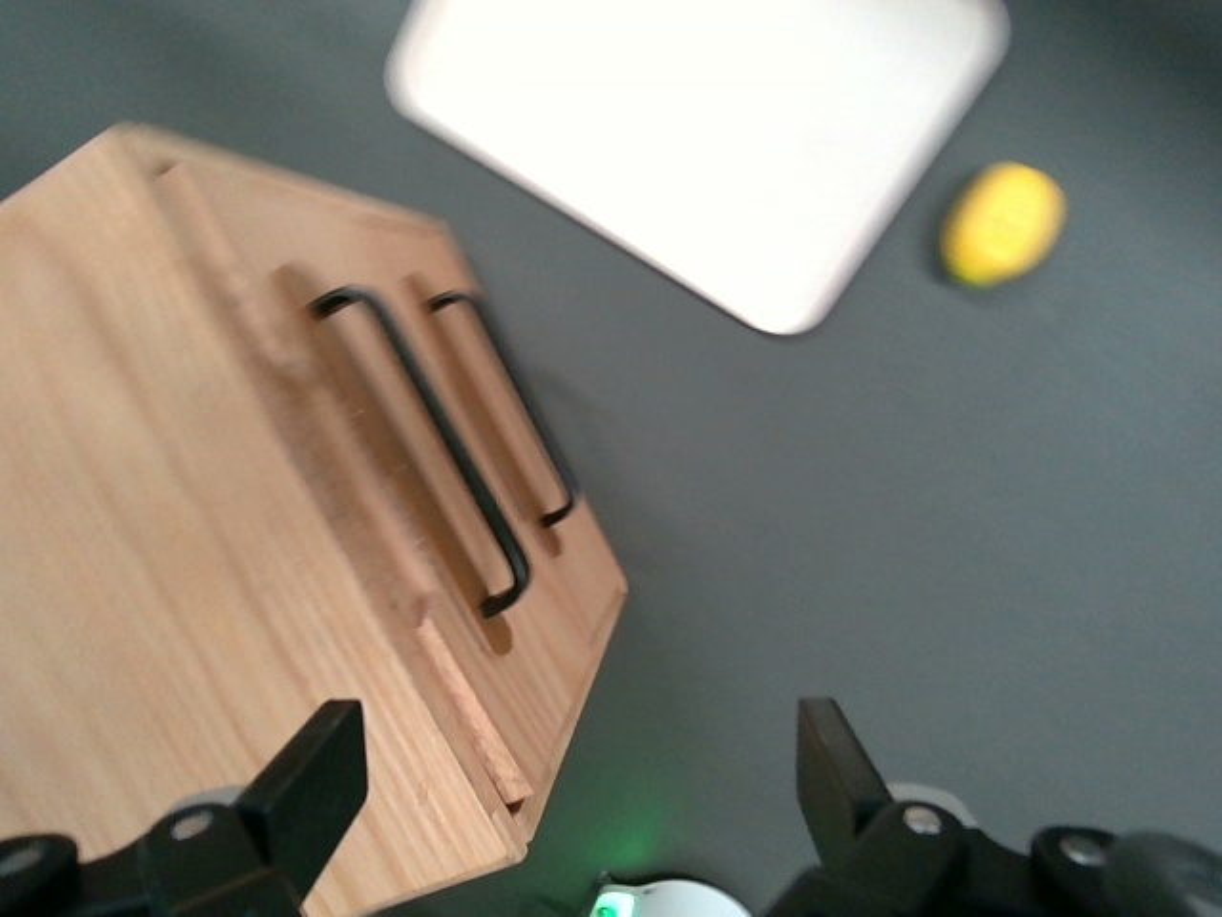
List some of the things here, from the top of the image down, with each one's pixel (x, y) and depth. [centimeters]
white device: [753, 153], 54.7 cm
yellow lemon: [1011, 216], 49.3 cm
wooden drawer cabinet: [268, 455], 28.7 cm

